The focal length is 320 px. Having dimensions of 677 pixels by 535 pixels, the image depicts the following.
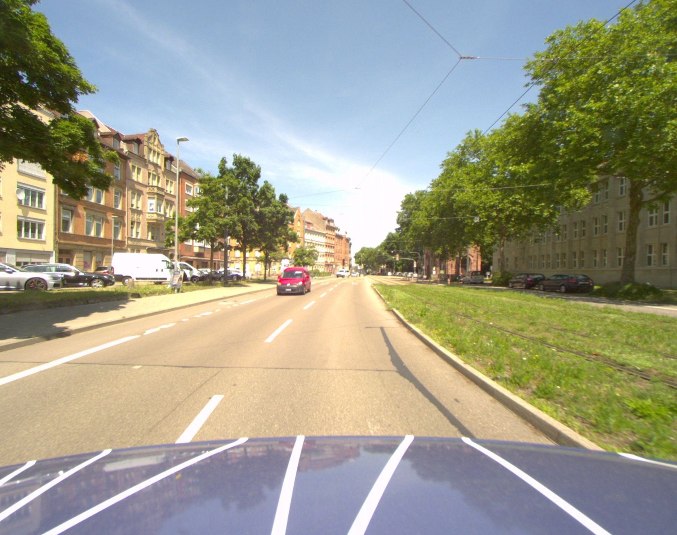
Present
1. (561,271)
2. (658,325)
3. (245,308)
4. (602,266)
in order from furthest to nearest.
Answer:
1. (561,271)
2. (602,266)
3. (245,308)
4. (658,325)

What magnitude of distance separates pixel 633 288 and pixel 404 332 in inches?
735

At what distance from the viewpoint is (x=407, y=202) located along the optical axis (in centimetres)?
7327

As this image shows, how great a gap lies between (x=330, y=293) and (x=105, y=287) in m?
13.3

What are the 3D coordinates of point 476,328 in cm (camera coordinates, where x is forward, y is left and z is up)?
(845, -335, -152)

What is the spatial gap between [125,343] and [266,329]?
353cm

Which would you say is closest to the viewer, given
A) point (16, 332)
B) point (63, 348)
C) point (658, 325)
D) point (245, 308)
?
point (63, 348)

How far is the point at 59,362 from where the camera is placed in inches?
214

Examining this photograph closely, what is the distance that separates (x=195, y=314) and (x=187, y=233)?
10.6m

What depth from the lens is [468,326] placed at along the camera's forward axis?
8.68 meters

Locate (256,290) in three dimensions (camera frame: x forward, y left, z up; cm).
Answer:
(2325, 620, -170)

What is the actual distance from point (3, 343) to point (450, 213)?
1562 inches

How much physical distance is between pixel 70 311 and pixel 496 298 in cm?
1801

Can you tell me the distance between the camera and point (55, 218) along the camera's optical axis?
26.6 meters

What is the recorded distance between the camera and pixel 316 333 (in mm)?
8459

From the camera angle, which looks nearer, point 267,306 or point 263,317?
point 263,317

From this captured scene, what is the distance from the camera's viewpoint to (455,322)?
8498 millimetres

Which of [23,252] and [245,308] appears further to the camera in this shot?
[23,252]

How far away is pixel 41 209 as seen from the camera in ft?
83.0

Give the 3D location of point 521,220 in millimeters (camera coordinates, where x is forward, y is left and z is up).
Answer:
(35141, -18090, 4628)

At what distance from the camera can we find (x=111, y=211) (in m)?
33.1

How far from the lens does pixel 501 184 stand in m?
35.6
